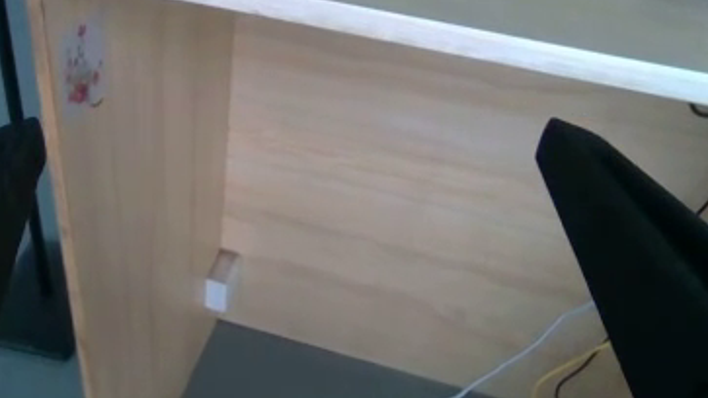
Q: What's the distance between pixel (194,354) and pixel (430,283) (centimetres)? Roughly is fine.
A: About 43cm apart.
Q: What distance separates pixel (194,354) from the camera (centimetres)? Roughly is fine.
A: About 112cm from the camera.
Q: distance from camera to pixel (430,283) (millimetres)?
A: I'd say 1085mm.
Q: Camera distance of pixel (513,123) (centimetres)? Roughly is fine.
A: I'd say 88cm.
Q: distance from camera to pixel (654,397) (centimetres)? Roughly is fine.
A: That's 10cm.
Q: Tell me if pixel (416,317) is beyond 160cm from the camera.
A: No.
